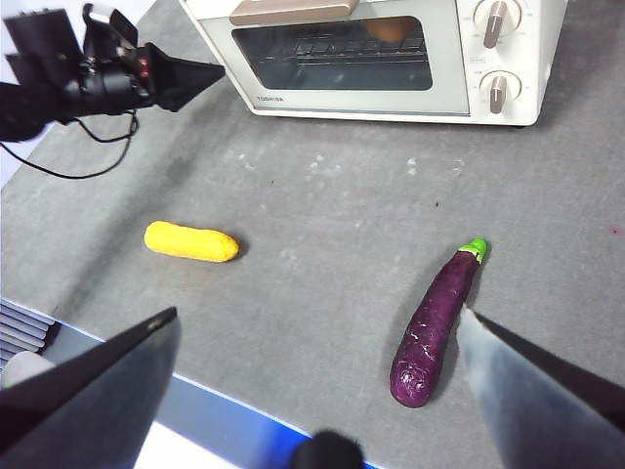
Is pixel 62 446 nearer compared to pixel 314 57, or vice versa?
pixel 62 446

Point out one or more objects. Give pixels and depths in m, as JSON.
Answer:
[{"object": "potato", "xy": [391, 29], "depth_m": 0.417}]

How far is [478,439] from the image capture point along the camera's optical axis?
0.34 metres

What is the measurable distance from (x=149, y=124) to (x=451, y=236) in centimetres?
54.8

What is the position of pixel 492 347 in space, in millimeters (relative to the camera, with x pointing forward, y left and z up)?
(109, -43, -28)

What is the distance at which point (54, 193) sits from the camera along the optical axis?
0.73 metres

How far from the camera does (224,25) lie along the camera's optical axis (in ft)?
1.64

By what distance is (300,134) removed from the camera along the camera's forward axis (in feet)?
1.96

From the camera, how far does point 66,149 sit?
0.79m

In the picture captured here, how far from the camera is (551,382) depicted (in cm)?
8.9

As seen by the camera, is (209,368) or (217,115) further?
(217,115)

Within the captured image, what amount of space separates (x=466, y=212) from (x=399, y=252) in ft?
0.26

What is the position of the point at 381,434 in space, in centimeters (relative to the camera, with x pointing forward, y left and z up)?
(36.9, -5.1, -16.8)

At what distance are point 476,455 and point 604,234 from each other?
0.726 feet

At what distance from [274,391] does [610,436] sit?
1.240ft

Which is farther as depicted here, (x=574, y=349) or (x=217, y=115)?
(x=217, y=115)

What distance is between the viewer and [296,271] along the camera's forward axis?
48.5 cm

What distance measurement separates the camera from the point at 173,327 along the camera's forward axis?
121mm
